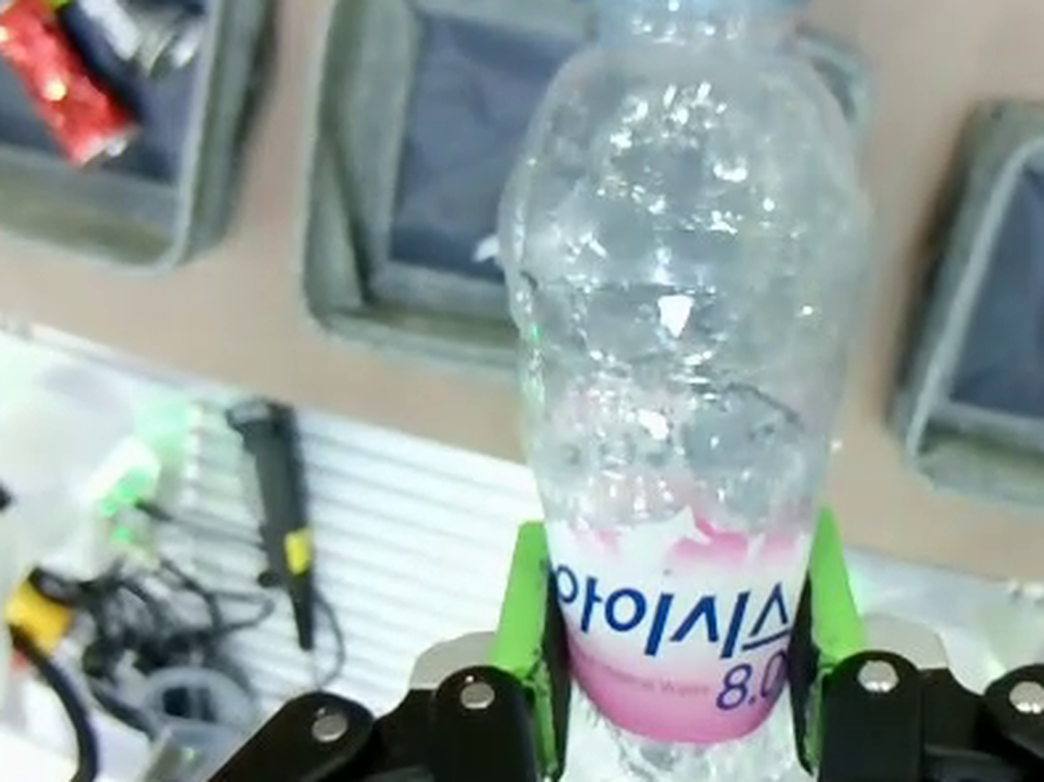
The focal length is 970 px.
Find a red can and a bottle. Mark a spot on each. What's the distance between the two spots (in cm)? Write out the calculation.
Red can: at (83, 114), depth ≈ 53.3 cm
Bottle: at (680, 239), depth ≈ 10.3 cm
Offset in the image plane ≈ 37.1 cm
Depth offset = 53.3 − 10.3 = 43.0 cm
Distance = √(offset in the image plane² + depth offset²) = √(37.1² + 43.0²) = 56.8 cm
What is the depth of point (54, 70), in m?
0.523
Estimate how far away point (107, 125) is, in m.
0.536
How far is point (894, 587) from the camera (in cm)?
82.9
